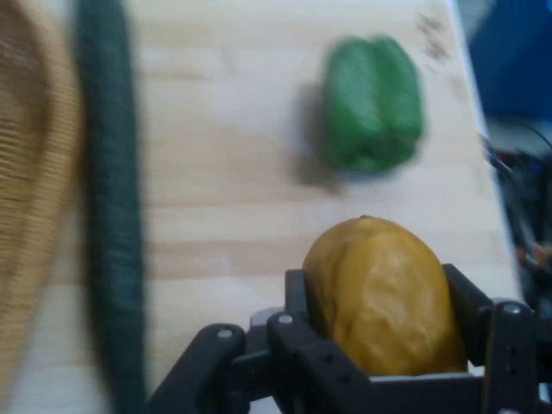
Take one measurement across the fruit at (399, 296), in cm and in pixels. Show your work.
True size: about 4.1 cm
Edge pixels: (320, 316), (448, 285)
Size in the image = sqrt((448 - 320)^2 + (316 - 285)^2) = 132 px
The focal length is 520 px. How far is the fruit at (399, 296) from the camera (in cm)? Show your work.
Distance = focal length * true size / size in the image = 520 * 4.1 / 132 = 16.2 cm
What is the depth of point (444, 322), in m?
0.151
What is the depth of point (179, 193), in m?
0.350
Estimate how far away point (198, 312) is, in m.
0.328
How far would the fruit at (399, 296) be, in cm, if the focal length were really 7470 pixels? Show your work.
Distance = focal length * true size / size in the image = 7470 * 4.1 / 132 = 232.0 cm
